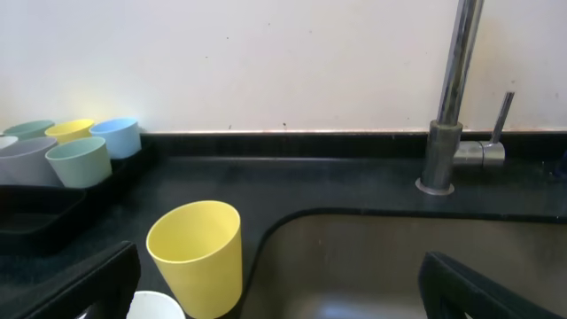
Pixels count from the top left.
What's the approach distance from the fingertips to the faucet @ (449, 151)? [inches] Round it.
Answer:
Roughly 10 inches
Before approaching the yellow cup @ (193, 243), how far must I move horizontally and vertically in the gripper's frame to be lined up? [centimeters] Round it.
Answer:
Left by 8 centimeters, down by 12 centimeters
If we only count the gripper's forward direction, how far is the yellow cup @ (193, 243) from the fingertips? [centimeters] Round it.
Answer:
Roughly 13 centimeters
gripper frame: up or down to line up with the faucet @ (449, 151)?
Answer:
Down
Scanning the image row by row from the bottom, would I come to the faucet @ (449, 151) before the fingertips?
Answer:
No
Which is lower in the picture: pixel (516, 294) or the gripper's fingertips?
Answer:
Pixel (516, 294)
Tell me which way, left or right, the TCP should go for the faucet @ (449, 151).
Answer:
Right
